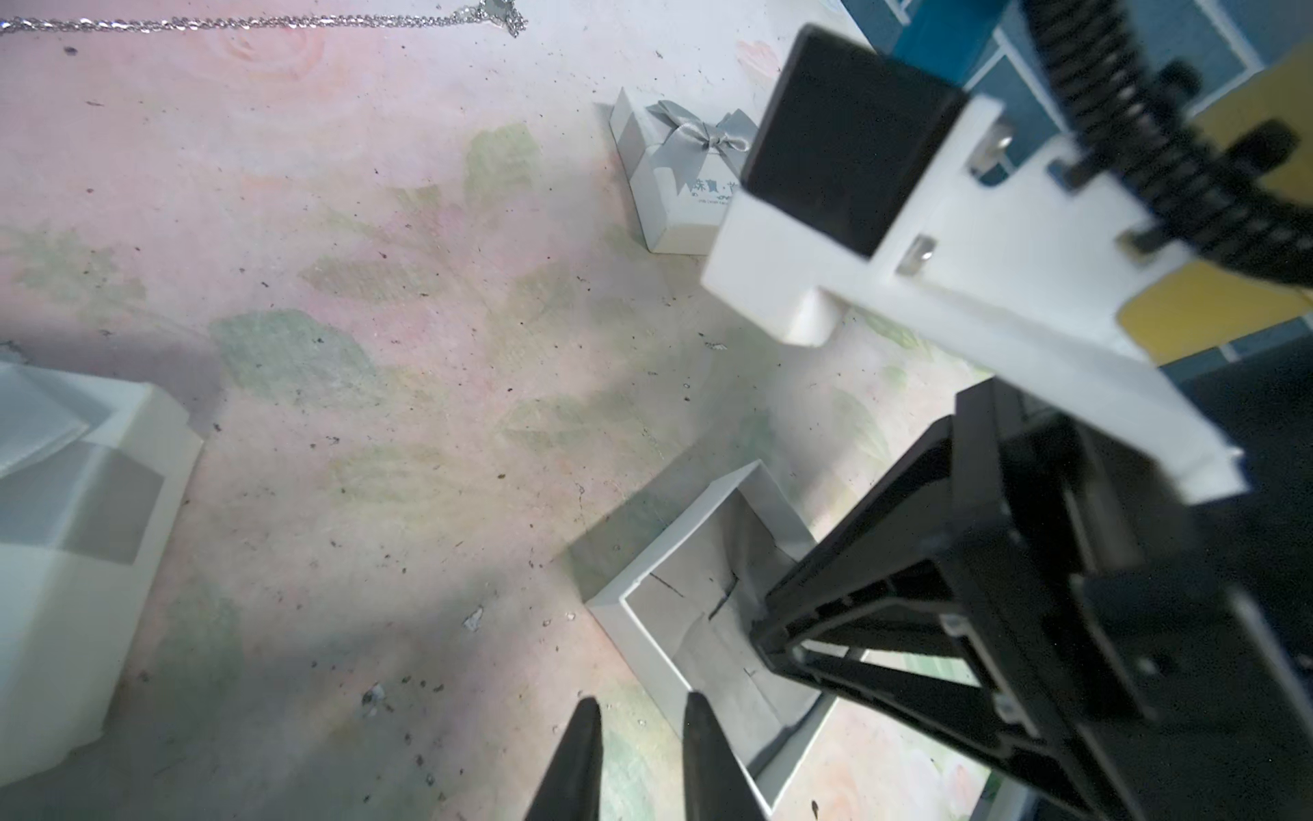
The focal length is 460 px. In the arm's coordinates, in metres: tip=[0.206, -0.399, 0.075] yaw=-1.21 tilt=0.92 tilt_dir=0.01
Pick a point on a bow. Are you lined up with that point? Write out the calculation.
Bow: at (682, 178)
Where the gripper would land if lowered straight down: (566, 677)
Offset right in the picture ≈ 0.036 m
Offset up in the picture ≈ 0.193 m
Picture right, in the arm's axes = (cos(yaw), sin(yaw)) = (cos(-1.21), sin(-1.21)) = (0.353, -0.936)
Picture up, in the arm's axes = (-sin(yaw), cos(yaw)) = (0.936, 0.353)
Move = offset right * picture right + offset up * picture up = 0.036 * (0.353, -0.936) + 0.193 * (0.936, 0.353) = (0.193, 0.034) m
Goal = tip + move = (0.206, -0.399) + (0.193, 0.034) = (0.399, -0.365) m
Distance to move = sqrt(0.193^2 + 0.034^2) = 0.196 m
Lined up (within 0.02 m)? 0.196 >= 0.02, so no
